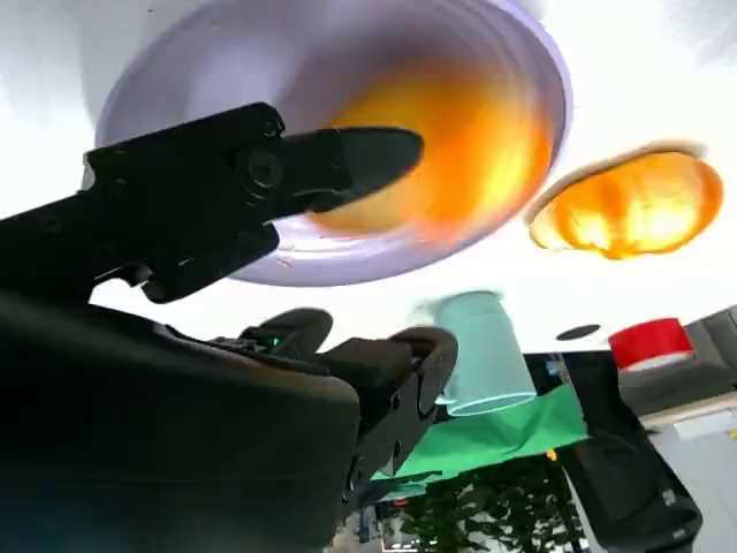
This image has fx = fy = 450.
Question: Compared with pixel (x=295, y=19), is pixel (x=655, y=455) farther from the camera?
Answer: Yes

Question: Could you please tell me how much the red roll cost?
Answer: Sorry, the photo can't show its price.

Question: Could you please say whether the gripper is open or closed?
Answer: The gripper appears to be open, with its fingers apart.

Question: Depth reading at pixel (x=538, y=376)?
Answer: 103.8 centimeters

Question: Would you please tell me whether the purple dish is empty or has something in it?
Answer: It has something in it.

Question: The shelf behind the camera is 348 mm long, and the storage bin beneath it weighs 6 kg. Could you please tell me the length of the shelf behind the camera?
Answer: The shelf behind the camera is 348 mm long.

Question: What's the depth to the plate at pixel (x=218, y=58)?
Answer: 16.0 centimeters

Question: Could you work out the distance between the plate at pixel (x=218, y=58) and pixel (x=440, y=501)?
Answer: 404.8 centimeters

